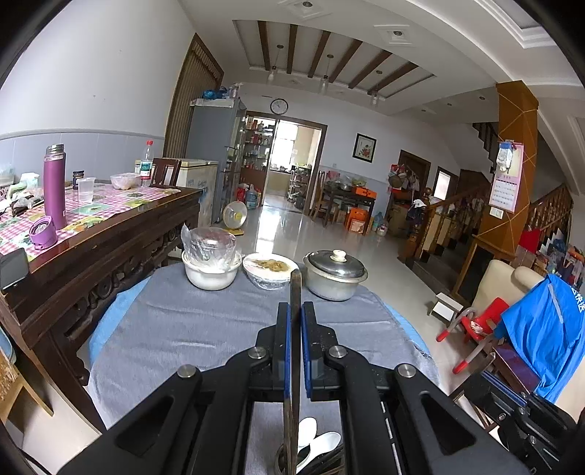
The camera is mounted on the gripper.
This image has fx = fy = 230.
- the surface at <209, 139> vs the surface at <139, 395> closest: surface at <139, 395>
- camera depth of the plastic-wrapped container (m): 0.58
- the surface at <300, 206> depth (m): 5.21
